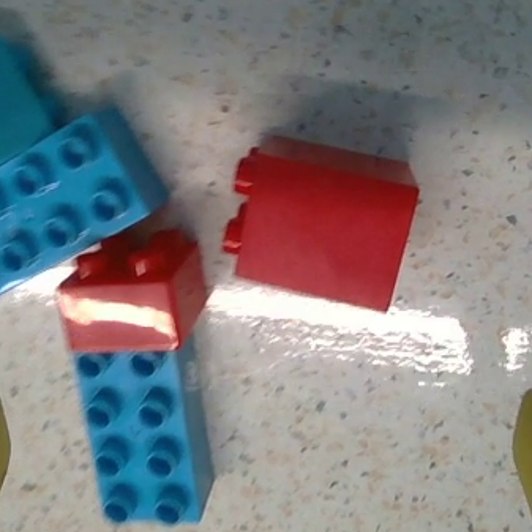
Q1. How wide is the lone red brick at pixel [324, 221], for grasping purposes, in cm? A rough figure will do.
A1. about 4 cm

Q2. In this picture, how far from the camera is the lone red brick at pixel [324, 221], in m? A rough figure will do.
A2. about 0.14 m

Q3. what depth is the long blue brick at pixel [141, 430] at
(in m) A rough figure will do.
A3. about 0.18 m

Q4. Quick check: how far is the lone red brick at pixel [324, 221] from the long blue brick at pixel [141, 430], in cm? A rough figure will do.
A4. about 9 cm

